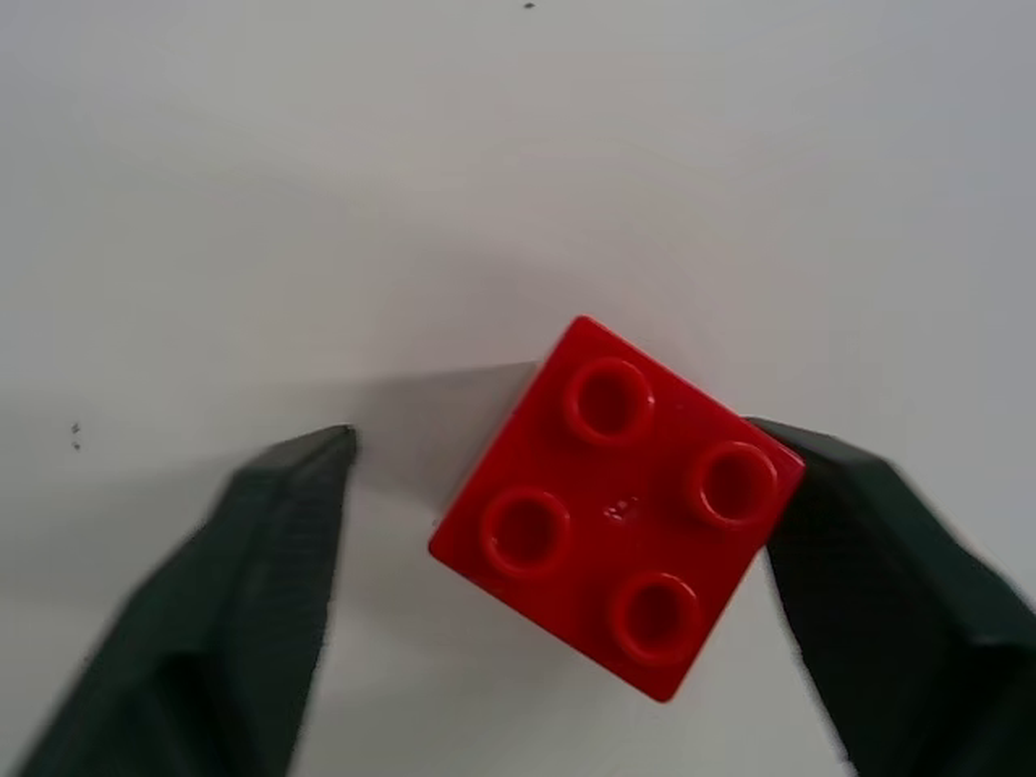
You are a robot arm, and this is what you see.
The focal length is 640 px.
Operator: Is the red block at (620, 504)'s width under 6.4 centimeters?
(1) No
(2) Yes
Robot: (2)
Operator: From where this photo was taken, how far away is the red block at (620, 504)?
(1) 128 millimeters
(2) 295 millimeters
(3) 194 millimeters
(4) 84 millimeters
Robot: (4)
